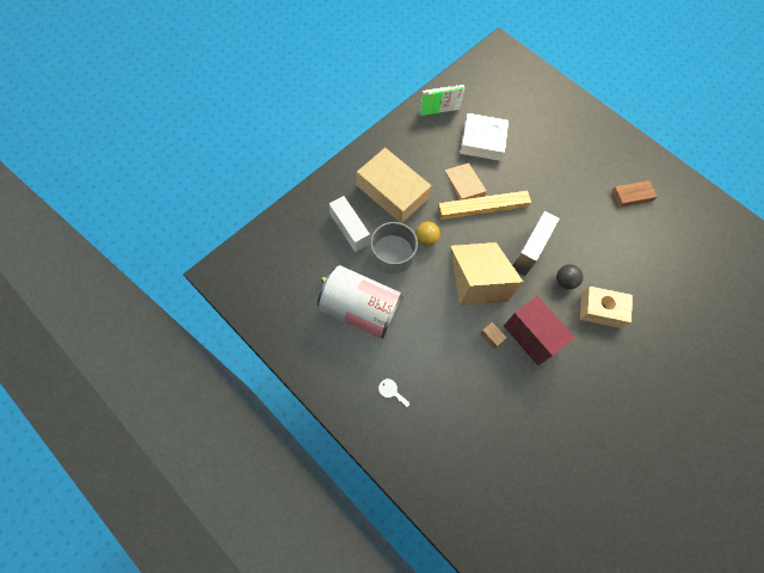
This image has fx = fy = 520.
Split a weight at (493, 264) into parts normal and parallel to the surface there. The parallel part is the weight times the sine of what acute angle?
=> 39 degrees.
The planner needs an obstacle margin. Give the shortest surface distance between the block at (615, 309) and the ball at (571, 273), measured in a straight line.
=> 1 cm.
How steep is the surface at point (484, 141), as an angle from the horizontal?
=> 1 degree.
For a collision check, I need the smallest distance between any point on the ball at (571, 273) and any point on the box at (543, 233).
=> 4 cm.
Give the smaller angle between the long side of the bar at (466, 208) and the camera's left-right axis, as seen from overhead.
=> 11 degrees.
